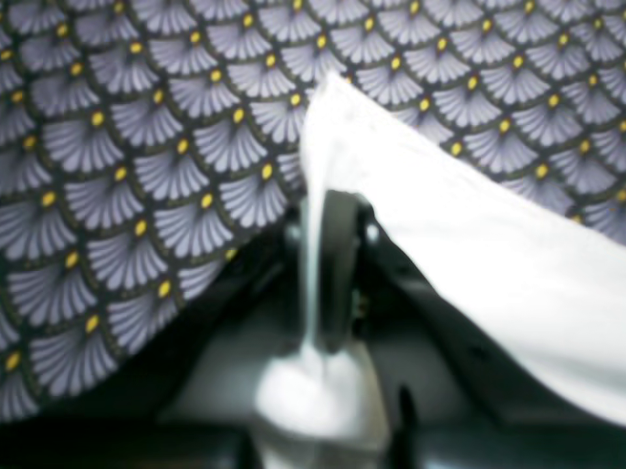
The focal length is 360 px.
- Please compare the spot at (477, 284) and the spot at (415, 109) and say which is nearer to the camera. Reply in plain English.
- Looks like the spot at (477, 284).
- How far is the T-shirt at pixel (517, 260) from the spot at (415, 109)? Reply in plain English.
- About 8.3 cm apart.
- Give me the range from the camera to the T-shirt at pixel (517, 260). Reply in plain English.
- Approximately 13.6 cm.
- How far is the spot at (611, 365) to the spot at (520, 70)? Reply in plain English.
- Roughly 14.1 cm.
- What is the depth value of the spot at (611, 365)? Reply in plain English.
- About 12.7 cm from the camera.
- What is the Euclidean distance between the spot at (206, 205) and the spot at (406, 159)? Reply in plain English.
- Best guess: 8.6 cm.
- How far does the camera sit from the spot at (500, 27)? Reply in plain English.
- Roughly 18.5 cm from the viewpoint.
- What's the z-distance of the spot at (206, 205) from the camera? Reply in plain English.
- The spot at (206, 205) sits about 15.1 cm away.
